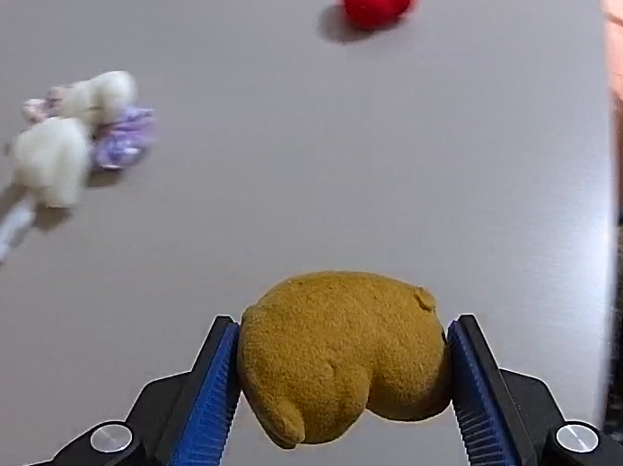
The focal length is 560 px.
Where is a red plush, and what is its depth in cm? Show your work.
Position in the image: (376, 2)
Opposite edges: (337, 4), (415, 4)
Apparent size = 415 - 337 = 78 px
Physical size: about 4.8 cm
Distance = focal length * physical size / apparent size = 560 * 4.8 / 78 = 34.5 cm
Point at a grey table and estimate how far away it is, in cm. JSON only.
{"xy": [255, 141], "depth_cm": 27.2}
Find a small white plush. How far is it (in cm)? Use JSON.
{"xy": [71, 141], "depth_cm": 23.5}
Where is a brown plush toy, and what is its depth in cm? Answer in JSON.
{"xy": [345, 365], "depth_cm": 10.0}
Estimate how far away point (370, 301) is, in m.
0.11
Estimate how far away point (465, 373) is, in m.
0.10
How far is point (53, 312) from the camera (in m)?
0.21
